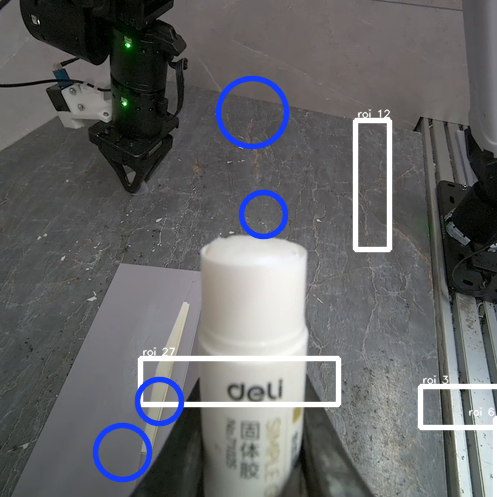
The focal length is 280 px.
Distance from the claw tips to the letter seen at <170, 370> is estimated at 205 millimetres.
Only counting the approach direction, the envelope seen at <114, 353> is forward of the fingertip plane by 138 millimetres.
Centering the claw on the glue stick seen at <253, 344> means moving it 0 millimetres to the right and 46 millimetres up.
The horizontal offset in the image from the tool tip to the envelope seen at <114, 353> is 136 millimetres to the left.
